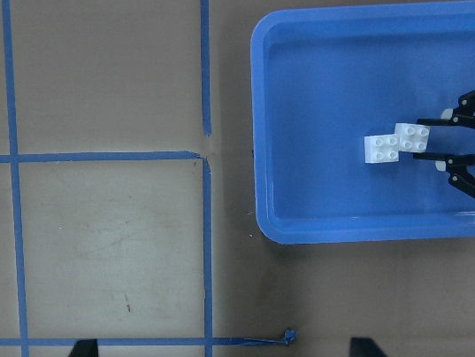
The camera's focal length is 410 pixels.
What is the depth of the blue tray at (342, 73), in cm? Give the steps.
True size ≈ 26.2 cm
Edges: (362, 6), (370, 239)
Size in pixels = sqrt((370 - 362)^2 + (239 - 6)^2) = 233 px
Depth = focal length * true size / size in pixels = 410 * 26.2 / 233 = 46.1 cm
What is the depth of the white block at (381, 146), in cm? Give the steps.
True size ≈ 3.1 cm
Edges: (380, 136), (383, 162)
Size in pixels = sqrt((383 - 380)^2 + (162 - 136)^2) = 26 px
Depth = focal length * true size / size in pixels = 410 * 3.1 / 26 = 48.9 cm
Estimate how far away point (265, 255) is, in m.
0.516
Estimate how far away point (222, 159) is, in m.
0.506
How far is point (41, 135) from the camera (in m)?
0.510
